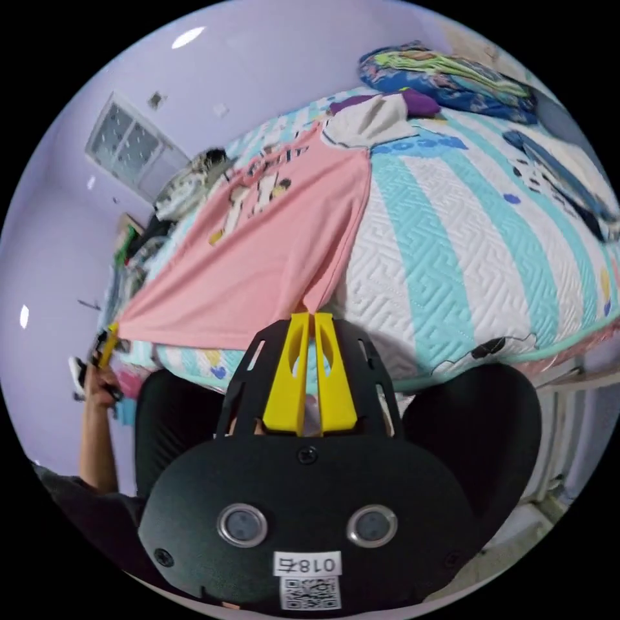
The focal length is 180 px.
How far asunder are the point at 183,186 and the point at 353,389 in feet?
2.597

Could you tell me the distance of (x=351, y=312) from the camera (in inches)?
6.44

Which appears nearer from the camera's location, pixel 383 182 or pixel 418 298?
pixel 418 298

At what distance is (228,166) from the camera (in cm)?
53.4

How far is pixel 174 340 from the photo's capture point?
0.874ft

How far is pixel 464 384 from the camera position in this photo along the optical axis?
11.9 cm

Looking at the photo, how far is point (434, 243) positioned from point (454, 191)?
0.099m

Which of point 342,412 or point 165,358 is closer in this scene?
point 342,412

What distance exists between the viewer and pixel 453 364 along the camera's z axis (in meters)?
0.125

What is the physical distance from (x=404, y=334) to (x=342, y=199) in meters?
0.168

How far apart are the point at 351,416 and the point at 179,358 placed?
351 mm

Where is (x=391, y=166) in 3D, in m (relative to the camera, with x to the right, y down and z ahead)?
(0.116, -0.218, 0.198)

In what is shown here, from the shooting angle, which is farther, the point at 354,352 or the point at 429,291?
the point at 429,291

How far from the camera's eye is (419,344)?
0.137 m

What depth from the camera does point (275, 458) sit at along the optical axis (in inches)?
1.70

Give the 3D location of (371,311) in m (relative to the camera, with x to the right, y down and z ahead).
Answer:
(0.052, -0.004, 0.155)

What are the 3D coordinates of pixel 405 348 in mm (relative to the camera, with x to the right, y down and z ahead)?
(80, 28, 143)

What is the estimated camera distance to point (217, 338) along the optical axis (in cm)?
22.8

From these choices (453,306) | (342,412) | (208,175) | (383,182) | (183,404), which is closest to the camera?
(342,412)

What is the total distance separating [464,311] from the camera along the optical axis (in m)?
0.120

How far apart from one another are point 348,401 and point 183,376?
1.166ft

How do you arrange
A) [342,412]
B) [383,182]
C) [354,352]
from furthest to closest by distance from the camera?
1. [383,182]
2. [354,352]
3. [342,412]

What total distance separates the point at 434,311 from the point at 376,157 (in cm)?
27.1
